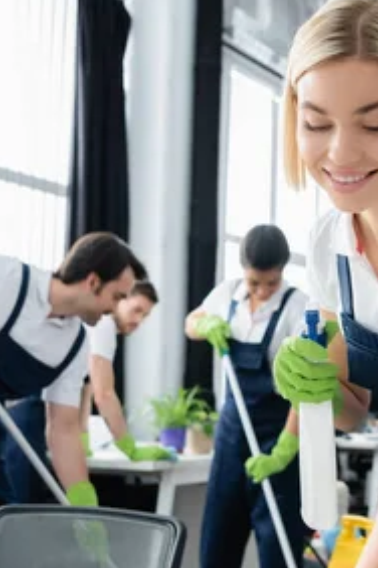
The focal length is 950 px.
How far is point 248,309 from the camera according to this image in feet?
11.6

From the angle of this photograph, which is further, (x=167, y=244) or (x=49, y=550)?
(x=167, y=244)

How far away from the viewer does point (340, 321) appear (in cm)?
136

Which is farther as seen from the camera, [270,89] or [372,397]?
[270,89]

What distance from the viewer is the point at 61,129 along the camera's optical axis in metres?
4.76

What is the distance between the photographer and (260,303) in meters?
3.49

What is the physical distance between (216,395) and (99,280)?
240 cm

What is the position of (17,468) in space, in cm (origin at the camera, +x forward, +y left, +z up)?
(358, 63, -68)

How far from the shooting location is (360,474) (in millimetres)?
5692

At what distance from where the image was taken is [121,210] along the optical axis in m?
4.87

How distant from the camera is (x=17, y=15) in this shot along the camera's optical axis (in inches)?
178

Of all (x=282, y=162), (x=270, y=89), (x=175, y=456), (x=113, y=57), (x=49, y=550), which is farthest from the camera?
(x=270, y=89)

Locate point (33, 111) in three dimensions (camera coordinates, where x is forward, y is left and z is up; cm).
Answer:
(460, 74, 82)

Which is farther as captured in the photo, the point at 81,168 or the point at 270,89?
the point at 270,89

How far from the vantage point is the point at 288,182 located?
1.33m

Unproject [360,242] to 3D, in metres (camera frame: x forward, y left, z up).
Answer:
(1.32, -0.24, 0.06)

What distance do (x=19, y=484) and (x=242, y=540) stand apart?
0.88m

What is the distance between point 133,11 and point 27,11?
2.57ft

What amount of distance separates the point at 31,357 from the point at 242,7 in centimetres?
392

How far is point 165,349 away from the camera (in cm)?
508

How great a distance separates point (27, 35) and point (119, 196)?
888 mm

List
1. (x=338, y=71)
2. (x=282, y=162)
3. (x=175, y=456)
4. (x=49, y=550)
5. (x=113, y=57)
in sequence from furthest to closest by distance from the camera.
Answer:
1. (x=113, y=57)
2. (x=175, y=456)
3. (x=49, y=550)
4. (x=282, y=162)
5. (x=338, y=71)

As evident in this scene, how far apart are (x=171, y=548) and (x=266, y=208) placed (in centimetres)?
503
